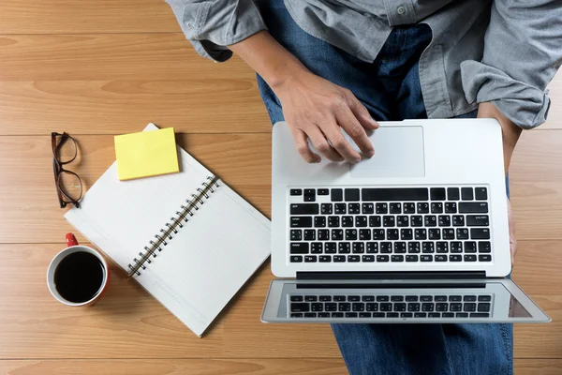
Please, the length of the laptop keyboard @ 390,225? 0.3 metres
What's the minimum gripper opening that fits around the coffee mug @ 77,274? 0.1 metres
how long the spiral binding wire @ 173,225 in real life 0.2 metres
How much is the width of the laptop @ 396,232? 0.3 metres
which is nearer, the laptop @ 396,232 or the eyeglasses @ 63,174 the laptop
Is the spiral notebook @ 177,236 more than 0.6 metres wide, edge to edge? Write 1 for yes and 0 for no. 0
